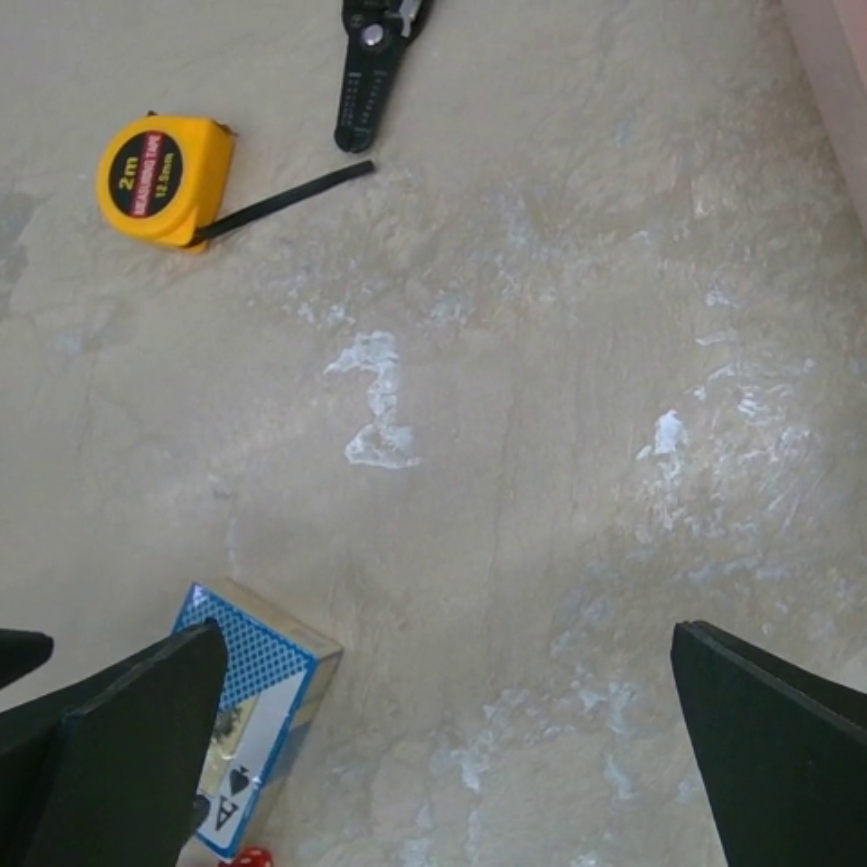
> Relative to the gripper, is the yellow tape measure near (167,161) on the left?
Yes
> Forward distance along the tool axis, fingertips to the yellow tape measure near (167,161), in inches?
That'd be 10.0 inches.
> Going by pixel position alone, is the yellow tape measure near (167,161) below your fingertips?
No.
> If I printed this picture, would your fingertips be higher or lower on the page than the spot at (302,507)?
The fingertips are lower in the picture.
